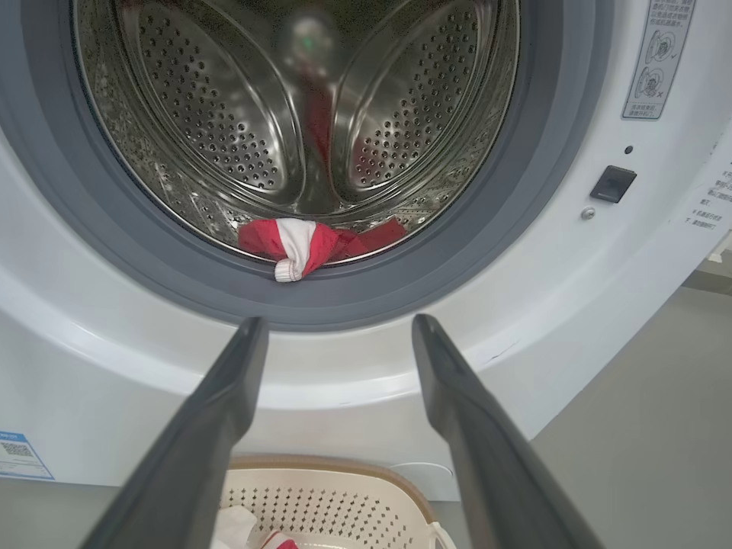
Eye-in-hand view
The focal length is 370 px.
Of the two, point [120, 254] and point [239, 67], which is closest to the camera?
Point [120, 254].
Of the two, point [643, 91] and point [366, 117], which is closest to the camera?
Point [643, 91].
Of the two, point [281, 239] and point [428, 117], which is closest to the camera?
Point [281, 239].
